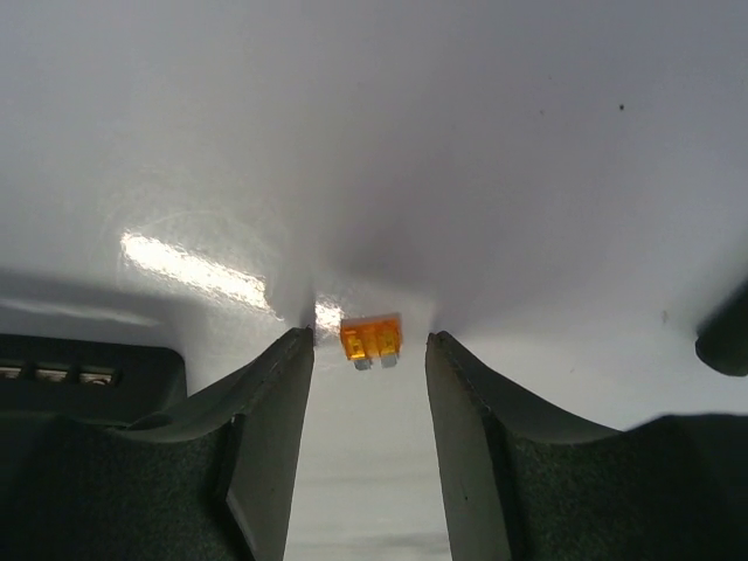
* **finger-to-yellow fuse at [369, 338] gap (cm):** 0.3
